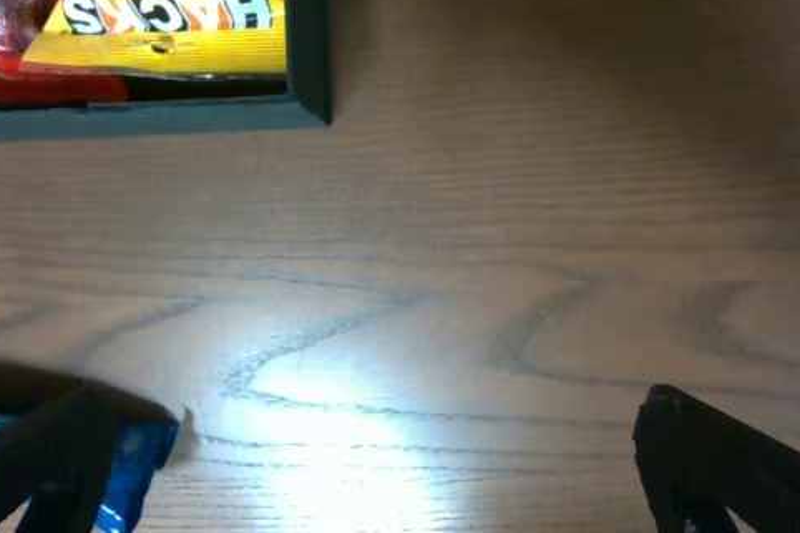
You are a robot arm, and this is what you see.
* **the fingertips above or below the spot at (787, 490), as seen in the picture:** above
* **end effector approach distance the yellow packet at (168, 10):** 6.4 in
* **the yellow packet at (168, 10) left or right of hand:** left
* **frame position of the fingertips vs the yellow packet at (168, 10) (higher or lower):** lower
